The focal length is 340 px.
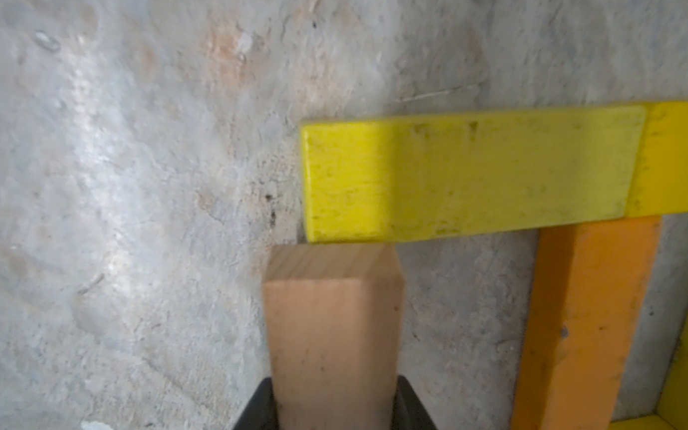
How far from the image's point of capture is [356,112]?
0.304ft

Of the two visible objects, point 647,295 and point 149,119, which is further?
point 647,295

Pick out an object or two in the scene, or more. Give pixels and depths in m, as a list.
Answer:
- yellow block (466, 172): 0.087 m
- tan block (331, 328): 0.079 m

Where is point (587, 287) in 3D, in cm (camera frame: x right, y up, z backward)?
(7.3, -2.0, -10.5)

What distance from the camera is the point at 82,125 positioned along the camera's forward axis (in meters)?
0.080

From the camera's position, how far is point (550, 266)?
109mm

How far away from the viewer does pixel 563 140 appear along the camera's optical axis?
0.292 ft

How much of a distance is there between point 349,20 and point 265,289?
66 mm

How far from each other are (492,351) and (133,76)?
139 mm

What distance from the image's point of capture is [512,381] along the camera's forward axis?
0.437 feet

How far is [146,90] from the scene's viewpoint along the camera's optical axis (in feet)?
0.263

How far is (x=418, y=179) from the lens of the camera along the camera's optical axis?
3.34 inches

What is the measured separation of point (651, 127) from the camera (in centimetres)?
9.2

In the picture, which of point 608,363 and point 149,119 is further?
point 608,363

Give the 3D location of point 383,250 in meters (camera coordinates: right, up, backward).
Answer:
(0.009, -0.008, -0.081)

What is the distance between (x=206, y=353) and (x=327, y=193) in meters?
0.064

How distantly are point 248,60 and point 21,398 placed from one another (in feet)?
0.371

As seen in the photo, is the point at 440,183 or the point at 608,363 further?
the point at 608,363
